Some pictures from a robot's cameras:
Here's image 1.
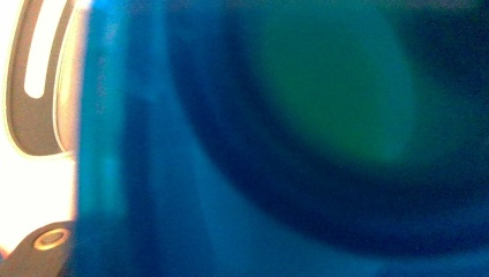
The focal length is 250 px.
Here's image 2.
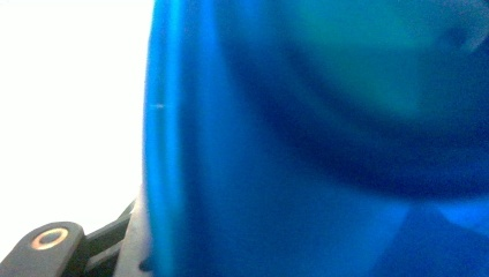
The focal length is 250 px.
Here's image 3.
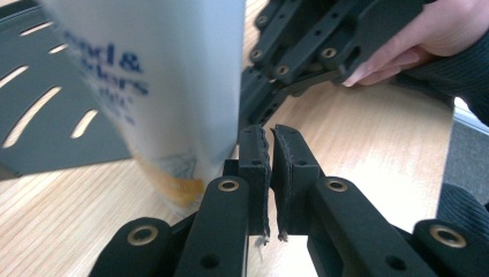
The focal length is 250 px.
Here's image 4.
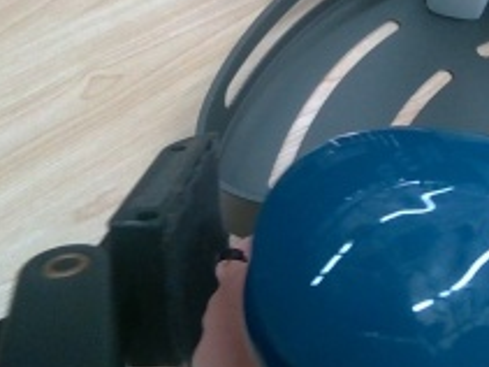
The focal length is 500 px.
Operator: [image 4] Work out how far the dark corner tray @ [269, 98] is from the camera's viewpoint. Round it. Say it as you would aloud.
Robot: twenty-four centimetres
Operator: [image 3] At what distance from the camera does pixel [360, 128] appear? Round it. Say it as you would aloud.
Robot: nineteen centimetres
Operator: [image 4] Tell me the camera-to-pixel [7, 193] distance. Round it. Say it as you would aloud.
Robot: twenty-three centimetres
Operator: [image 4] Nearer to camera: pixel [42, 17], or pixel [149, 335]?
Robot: pixel [149, 335]
